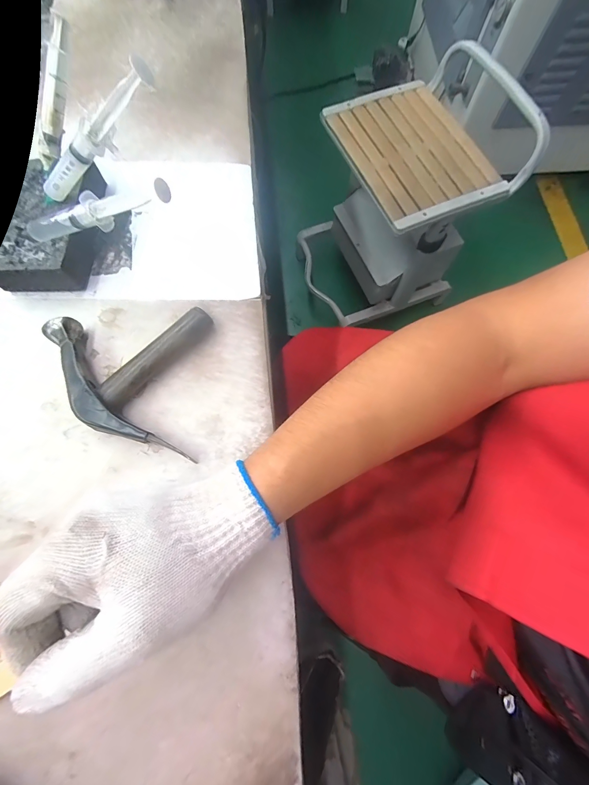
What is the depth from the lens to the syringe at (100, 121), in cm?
25.0
